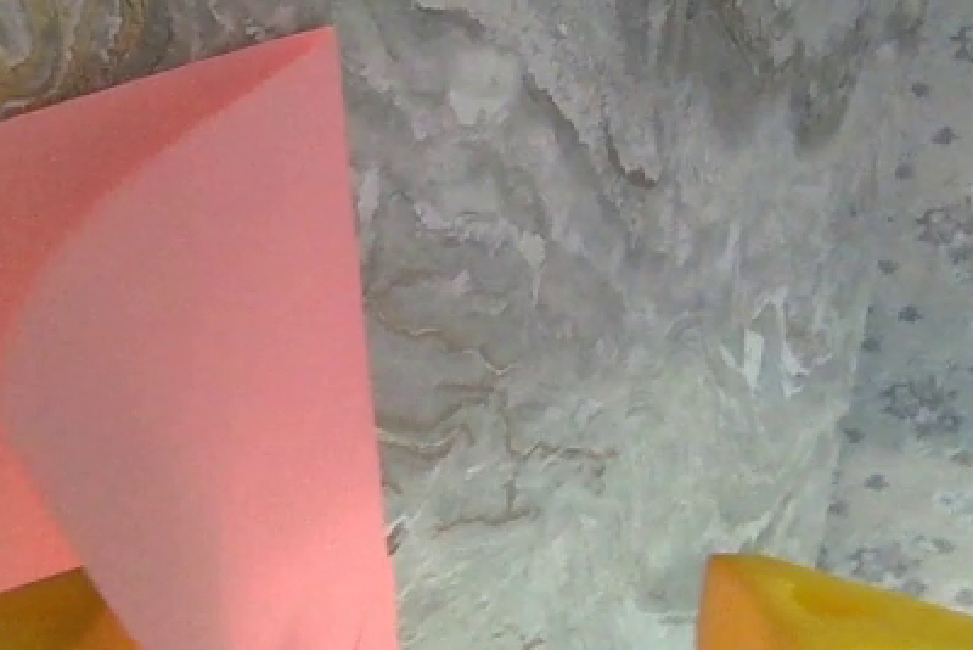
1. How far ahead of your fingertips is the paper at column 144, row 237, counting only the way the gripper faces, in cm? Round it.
The paper at column 144, row 237: 4 centimeters.
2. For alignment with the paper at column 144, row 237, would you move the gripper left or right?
Left, no doubt.
